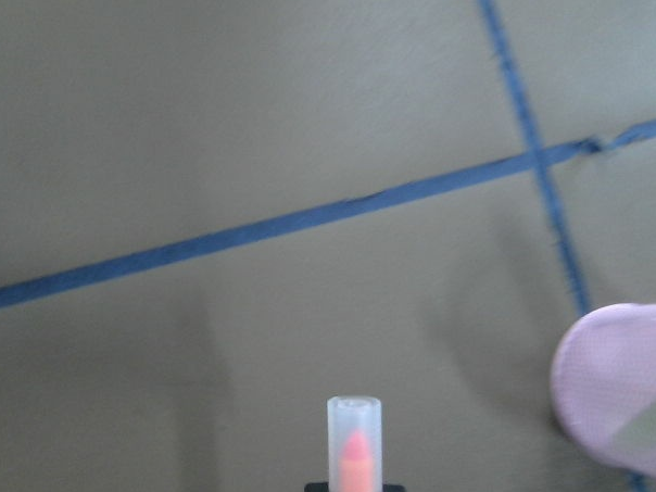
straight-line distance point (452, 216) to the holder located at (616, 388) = 10.9 centimeters
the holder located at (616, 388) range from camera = 23.4 centimeters
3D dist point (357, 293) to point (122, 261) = 11.0 centimeters
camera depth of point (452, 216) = 24.4 centimeters
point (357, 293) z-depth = 23.6 centimeters
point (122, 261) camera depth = 23.1 centimeters
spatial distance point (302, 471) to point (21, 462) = 12.3 centimeters
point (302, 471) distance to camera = 22.5 centimeters
